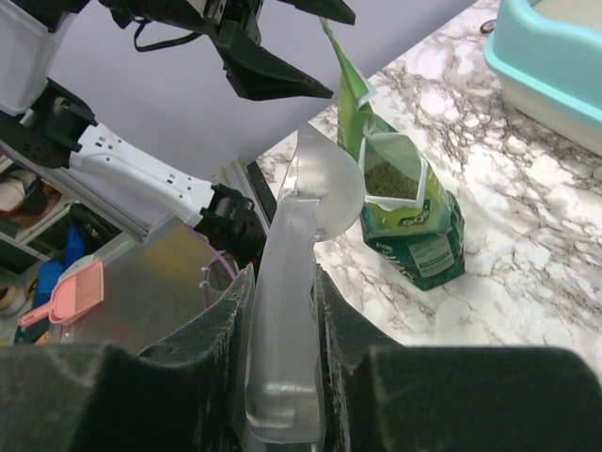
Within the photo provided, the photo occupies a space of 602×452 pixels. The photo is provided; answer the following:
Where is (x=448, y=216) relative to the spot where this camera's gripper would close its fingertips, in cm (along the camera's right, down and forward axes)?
(15.7, -3.2, 23.6)

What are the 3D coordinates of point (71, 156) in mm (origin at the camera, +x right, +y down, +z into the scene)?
(-308, -94, 484)

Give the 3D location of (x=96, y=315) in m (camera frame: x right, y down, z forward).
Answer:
(-0.458, 0.194, 0.809)

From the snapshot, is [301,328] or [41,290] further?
[41,290]

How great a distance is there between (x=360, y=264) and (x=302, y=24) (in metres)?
0.505

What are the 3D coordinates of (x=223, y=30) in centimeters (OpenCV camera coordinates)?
(-5.5, -13.5, 25.1)

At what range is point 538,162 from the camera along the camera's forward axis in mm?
521

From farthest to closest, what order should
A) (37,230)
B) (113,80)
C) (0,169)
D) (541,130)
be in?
1. (37,230)
2. (0,169)
3. (113,80)
4. (541,130)

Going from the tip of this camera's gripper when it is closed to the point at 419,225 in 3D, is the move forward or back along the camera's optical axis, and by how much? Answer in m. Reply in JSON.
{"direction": "forward", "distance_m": 0.219}

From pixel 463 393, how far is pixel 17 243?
2.873 meters

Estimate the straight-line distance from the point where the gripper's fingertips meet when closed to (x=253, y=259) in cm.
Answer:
51.7

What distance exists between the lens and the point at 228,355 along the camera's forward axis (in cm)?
8.1

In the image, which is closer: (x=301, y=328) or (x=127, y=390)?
(x=127, y=390)

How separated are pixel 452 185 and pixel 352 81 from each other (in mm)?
310

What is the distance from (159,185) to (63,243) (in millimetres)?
2384

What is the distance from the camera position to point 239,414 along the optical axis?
0.093 meters

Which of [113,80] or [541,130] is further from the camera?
[113,80]

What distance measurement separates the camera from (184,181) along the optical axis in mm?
554

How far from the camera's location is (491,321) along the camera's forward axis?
1.432 feet

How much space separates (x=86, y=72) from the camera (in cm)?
66.3

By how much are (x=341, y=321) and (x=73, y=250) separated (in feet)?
7.850

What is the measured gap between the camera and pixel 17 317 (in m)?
2.302

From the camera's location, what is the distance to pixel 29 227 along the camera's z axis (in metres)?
2.258

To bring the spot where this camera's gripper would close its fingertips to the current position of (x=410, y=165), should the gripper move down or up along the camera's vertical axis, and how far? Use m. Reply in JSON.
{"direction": "up", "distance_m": 0.080}

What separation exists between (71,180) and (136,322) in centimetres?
31.5

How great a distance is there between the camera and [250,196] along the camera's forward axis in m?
0.791

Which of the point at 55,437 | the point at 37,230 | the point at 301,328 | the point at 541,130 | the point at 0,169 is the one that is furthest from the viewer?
the point at 37,230
